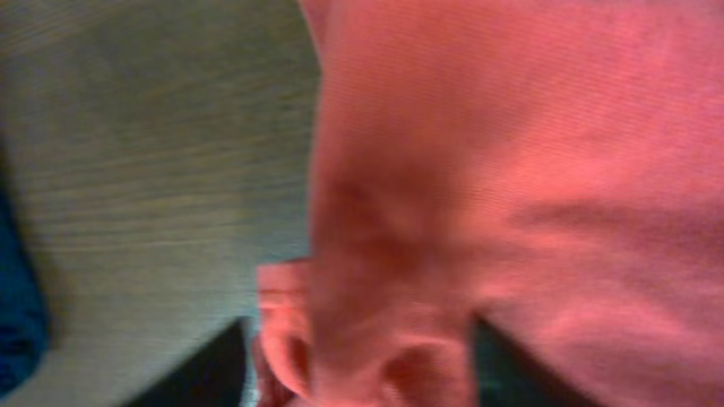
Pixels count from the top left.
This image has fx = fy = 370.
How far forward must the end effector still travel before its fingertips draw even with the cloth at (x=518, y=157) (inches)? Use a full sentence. Looking down the gripper's axis, the fingertips are behind the cloth at (x=518, y=157) by 0.7 in.
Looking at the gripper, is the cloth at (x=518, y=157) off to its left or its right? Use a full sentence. For alignment with the cloth at (x=518, y=157), the direction of travel is right.
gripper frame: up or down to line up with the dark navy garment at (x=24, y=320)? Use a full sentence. In the gripper's frame, the vertical direction toward the dark navy garment at (x=24, y=320) is down.
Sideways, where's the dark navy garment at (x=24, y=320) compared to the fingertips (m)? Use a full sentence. Compared with the fingertips, the dark navy garment at (x=24, y=320) sits off to the side by 0.194 m to the left.
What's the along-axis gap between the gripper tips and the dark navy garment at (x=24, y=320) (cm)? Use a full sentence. The gripper's remaining advance to be level with the dark navy garment at (x=24, y=320) is 8.7 cm.
